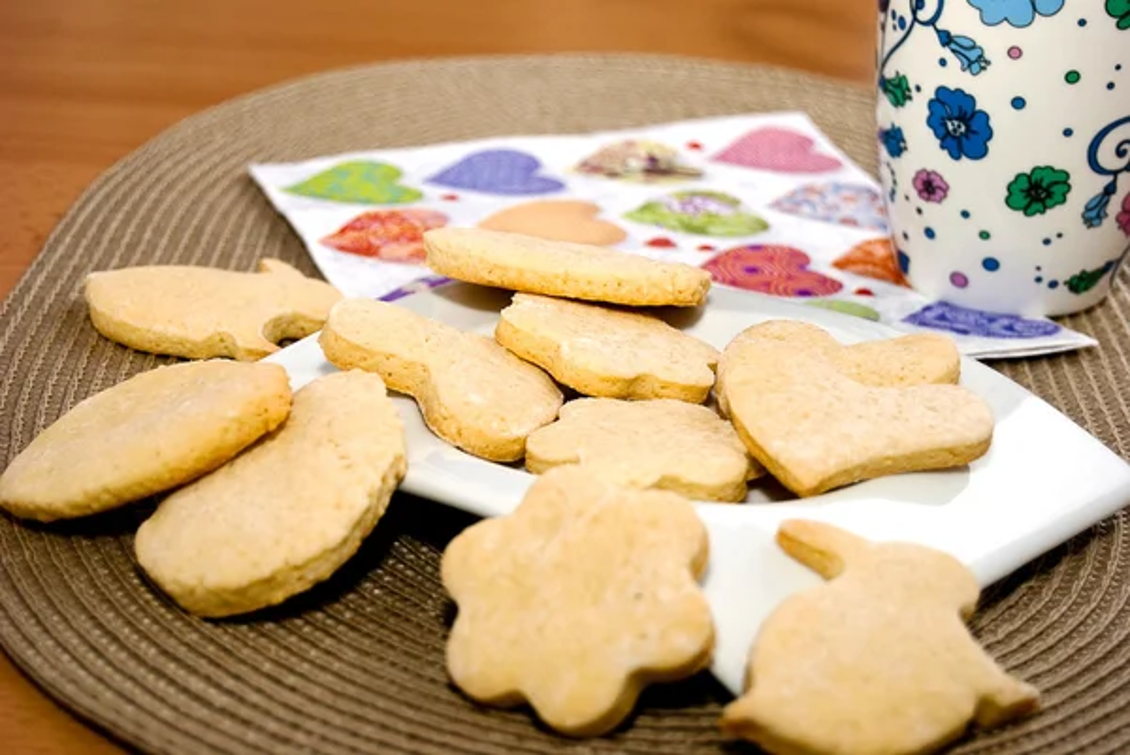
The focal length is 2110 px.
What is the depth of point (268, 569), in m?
0.386
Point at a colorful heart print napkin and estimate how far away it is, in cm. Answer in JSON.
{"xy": [646, 209], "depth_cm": 58.4}
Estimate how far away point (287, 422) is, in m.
0.416
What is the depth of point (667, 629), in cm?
37.0
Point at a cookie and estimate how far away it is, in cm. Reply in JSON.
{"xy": [560, 270], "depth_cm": 45.2}
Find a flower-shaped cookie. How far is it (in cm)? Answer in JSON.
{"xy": [579, 601], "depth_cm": 37.4}
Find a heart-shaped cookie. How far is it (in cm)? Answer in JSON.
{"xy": [844, 418], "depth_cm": 41.2}
